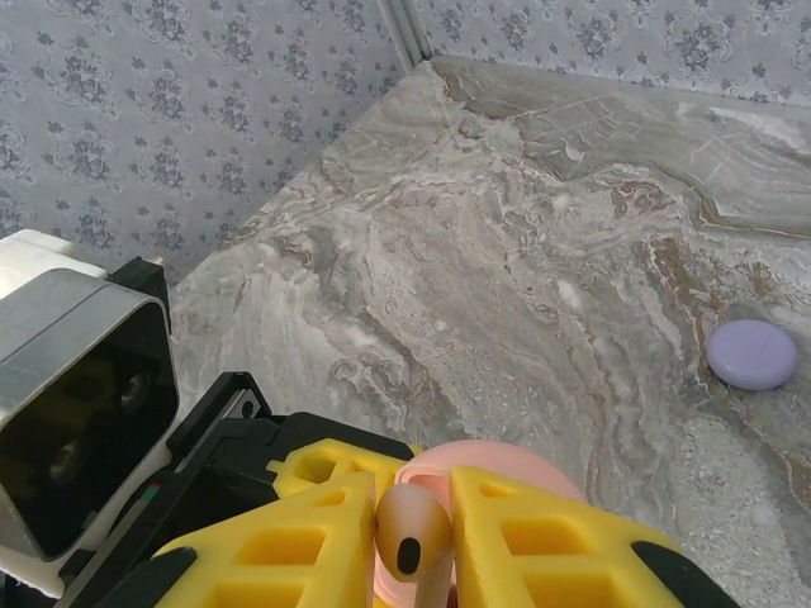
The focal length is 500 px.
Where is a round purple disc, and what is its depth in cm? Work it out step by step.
Position in the image: (750, 354)
Opposite edges: (752, 319), (752, 389)
Size in the image = 389 - 319 = 70 px
Physical size ≈ 4.8 cm
Distance from the camera = focal length · physical size / size in the image = 500 · 4.8 / 70 = 34.3 cm
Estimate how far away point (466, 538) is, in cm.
6.8
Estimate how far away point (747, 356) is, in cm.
31.8
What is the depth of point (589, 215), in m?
0.455
